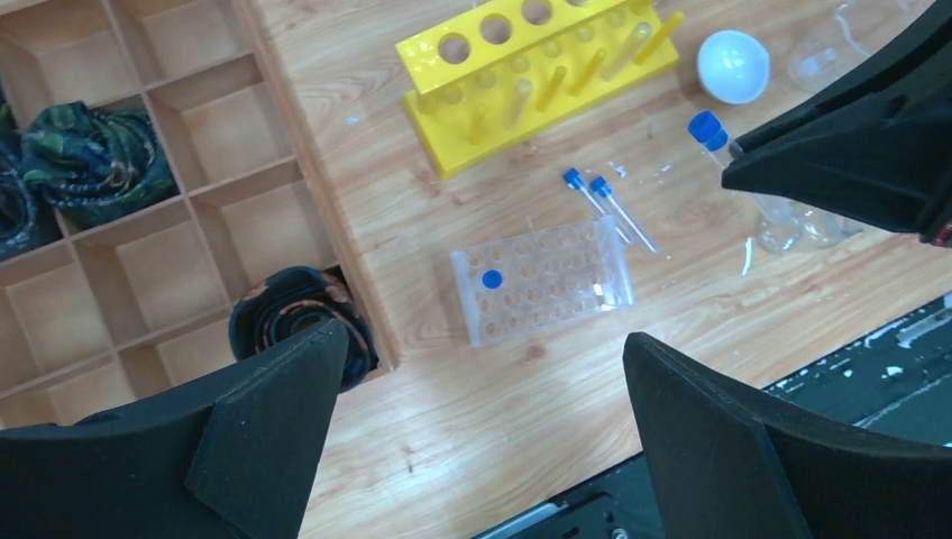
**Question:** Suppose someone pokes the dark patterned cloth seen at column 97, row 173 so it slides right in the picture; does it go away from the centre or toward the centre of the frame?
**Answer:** Toward the centre

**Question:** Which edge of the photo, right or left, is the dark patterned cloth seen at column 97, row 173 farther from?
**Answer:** Right

